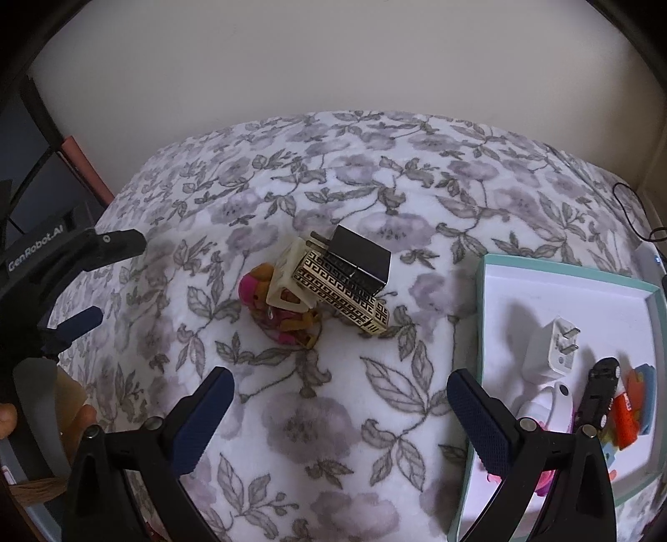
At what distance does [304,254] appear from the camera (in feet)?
0.618

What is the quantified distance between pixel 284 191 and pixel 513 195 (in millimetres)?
284

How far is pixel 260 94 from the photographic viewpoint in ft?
1.340

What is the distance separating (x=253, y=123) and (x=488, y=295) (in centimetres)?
55.4

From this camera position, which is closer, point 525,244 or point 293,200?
point 525,244

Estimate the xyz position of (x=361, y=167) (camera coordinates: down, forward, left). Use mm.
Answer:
(-156, 288, -28)

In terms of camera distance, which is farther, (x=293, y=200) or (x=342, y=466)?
(x=293, y=200)

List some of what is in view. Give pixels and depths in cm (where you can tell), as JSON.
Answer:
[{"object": "teal-rimmed white tray", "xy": [563, 284]}, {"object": "black charger", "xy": [361, 258], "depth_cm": 18.9}, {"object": "cream block", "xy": [287, 279], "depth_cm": 17.5}, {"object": "gold-patterned box", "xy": [341, 296], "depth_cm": 17.6}, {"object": "black toy car", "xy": [600, 391]}, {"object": "white charger", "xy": [550, 355], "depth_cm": 12.4}]

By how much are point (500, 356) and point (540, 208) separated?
0.195m

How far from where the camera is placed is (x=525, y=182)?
24.4 cm

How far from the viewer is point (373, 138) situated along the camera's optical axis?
0.328 meters

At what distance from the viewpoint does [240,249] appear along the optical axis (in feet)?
0.886

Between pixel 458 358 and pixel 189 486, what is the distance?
0.876 feet

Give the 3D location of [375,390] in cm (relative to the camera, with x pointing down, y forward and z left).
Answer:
(7.2, 18.1, -2.8)

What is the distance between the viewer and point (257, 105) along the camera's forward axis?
0.432 m

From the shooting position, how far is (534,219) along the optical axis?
0.218 meters

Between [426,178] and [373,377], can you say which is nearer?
[373,377]

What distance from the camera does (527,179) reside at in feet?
0.807
